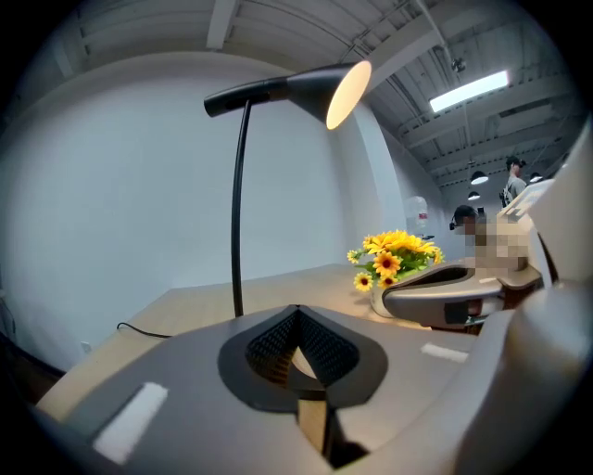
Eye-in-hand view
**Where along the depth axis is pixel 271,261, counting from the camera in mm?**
799 millimetres

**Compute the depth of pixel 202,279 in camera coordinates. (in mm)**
599 millimetres

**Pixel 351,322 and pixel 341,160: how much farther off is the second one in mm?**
1206 millimetres

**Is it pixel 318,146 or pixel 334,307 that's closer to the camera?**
pixel 334,307

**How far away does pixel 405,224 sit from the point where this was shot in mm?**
1256 millimetres

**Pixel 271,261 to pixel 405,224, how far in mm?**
1389 millimetres

